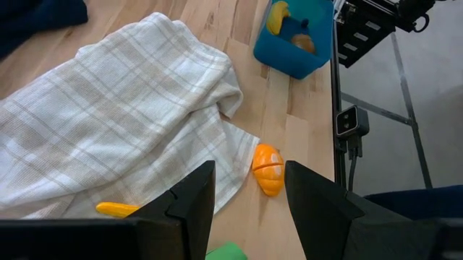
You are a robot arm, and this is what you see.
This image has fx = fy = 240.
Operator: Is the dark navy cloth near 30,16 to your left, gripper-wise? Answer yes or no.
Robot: yes
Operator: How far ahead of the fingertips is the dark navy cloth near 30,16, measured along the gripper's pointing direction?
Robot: Approx. 233 millimetres.
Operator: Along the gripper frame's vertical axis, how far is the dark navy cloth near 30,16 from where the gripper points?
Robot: Up: 93 millimetres.
